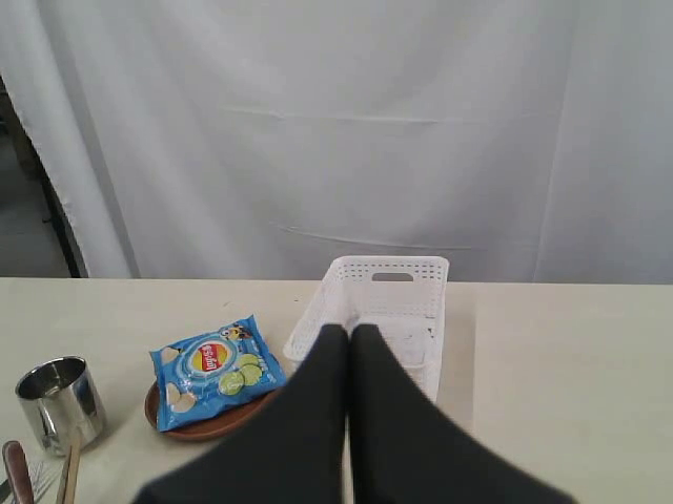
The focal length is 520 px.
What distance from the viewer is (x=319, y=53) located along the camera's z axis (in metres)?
1.01

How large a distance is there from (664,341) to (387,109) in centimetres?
63.3

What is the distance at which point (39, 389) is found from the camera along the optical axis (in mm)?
538

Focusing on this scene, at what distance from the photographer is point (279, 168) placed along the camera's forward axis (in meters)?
1.14

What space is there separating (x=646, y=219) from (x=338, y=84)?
0.64 m

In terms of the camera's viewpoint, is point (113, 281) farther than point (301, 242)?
No

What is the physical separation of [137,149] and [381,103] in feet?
1.89

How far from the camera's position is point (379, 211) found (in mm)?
1131

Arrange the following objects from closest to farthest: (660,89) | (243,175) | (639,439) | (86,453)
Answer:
(639,439) < (86,453) < (660,89) < (243,175)

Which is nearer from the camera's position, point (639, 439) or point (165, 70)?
point (639, 439)

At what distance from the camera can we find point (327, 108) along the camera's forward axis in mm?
1059

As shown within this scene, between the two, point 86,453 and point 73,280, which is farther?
point 73,280

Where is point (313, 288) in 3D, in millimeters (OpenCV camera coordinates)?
(-34, 88, 794)

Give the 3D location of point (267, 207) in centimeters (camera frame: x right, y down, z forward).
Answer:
(-15.7, -5.5, 119.3)

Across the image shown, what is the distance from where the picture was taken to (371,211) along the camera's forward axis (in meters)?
1.14

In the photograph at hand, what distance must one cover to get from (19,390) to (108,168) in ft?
2.64

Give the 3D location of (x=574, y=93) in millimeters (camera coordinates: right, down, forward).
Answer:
(423, -243, 927)

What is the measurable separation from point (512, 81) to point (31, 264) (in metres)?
1.70

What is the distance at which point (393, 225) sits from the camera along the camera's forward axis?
1137 millimetres

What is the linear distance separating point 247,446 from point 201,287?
80.6 centimetres

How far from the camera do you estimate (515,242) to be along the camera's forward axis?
107.8cm

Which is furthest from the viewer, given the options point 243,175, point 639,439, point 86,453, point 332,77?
point 243,175

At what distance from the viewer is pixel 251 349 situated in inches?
23.63
